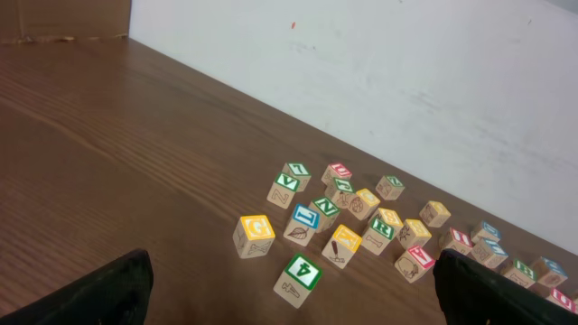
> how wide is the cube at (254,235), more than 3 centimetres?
Yes.
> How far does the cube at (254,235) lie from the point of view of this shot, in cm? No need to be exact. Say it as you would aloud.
Twenty-eight centimetres.
